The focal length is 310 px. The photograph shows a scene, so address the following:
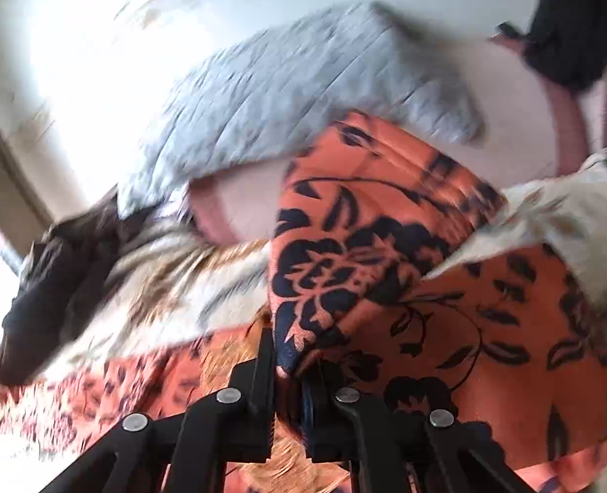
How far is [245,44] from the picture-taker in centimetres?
56.6

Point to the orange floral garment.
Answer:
[356, 253]

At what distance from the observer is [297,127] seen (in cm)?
40.7

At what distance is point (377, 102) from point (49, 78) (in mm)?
1103

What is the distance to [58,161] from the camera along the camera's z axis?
877mm

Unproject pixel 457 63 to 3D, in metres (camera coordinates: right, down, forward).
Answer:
(0.273, -0.318, 0.412)

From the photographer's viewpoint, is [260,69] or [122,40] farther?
[122,40]

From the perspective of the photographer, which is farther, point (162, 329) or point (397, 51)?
point (162, 329)

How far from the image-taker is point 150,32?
1.947 ft

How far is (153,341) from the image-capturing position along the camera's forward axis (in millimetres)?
404

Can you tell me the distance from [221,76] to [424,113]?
1.266 ft

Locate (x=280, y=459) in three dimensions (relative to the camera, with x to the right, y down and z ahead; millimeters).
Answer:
(-16, 183, 215)

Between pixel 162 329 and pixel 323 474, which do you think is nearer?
pixel 323 474

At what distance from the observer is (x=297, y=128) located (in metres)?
0.409

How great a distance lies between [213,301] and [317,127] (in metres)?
0.296

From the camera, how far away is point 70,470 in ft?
0.127

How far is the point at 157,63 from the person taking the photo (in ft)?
2.138

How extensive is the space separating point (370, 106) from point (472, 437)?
0.406m
